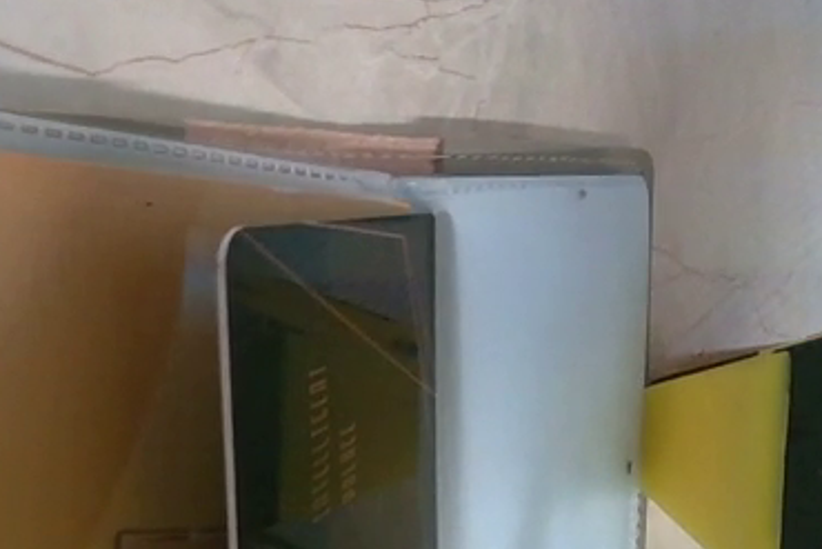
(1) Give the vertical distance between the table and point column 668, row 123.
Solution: Approximately 0 mm.
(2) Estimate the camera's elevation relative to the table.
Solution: Approximately 83 mm.
